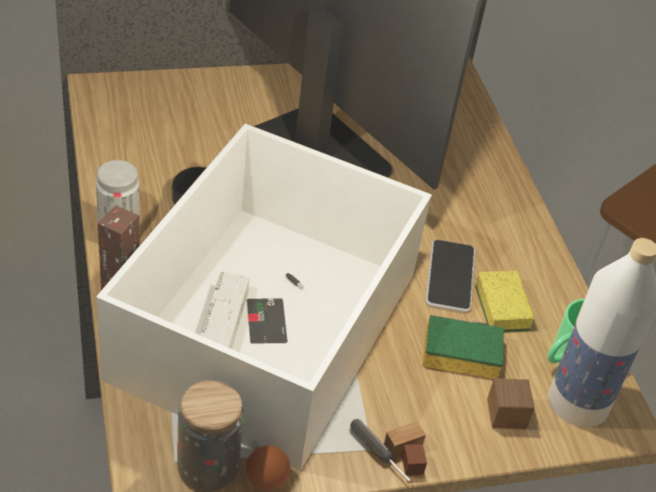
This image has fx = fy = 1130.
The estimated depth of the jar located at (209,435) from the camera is 1.34 m.
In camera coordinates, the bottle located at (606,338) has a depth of 1.43 m.
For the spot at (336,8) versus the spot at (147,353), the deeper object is the spot at (336,8).
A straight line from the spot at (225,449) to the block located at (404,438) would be 0.25 m long.
